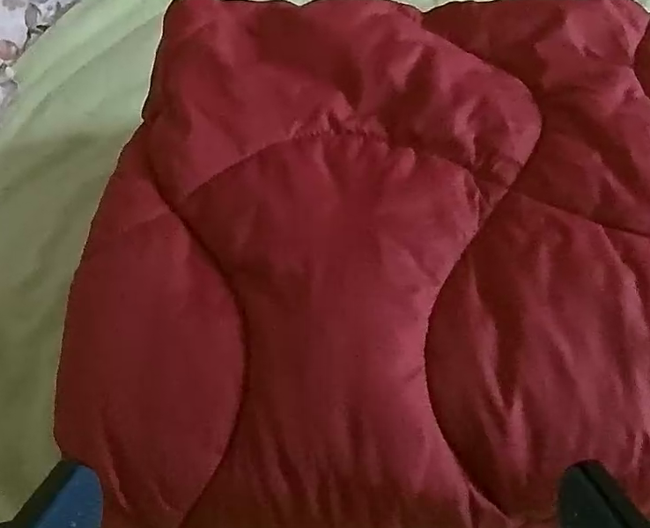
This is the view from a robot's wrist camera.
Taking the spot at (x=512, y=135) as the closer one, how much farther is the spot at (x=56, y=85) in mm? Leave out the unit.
232
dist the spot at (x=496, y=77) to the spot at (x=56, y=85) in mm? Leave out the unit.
403
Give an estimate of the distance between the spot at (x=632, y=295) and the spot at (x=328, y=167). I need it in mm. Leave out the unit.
128
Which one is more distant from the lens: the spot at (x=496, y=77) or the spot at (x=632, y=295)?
spot at (x=496, y=77)
